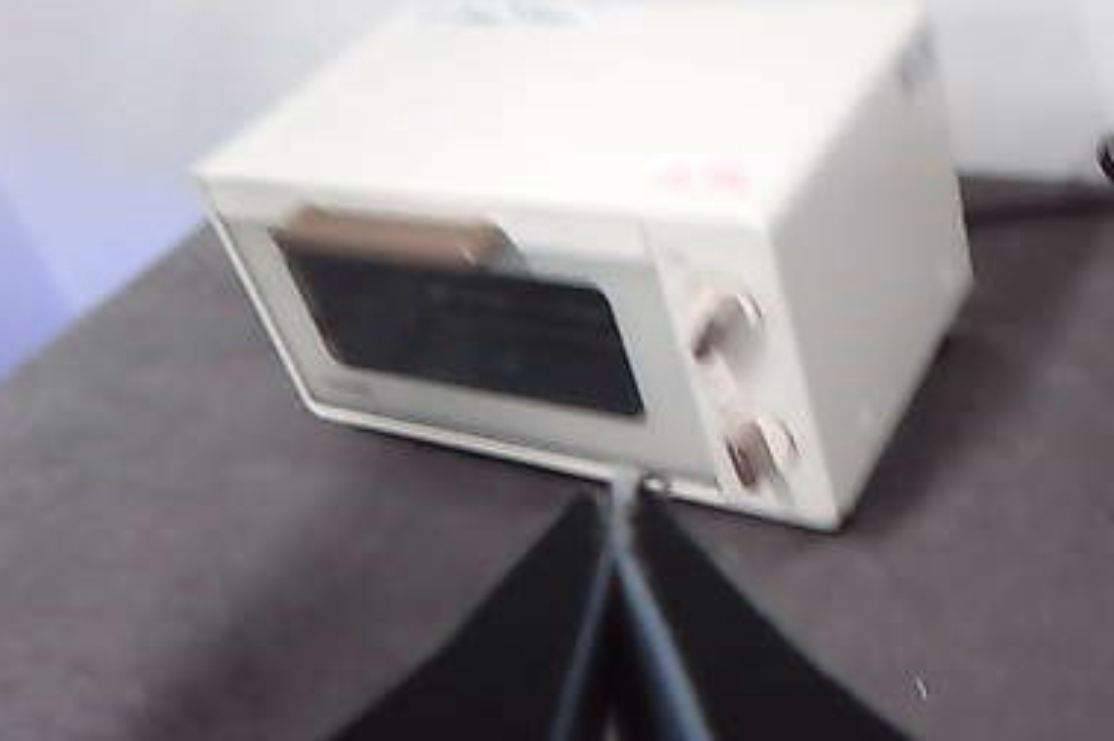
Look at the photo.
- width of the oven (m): 0.267
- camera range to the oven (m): 0.595
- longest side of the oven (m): 0.420
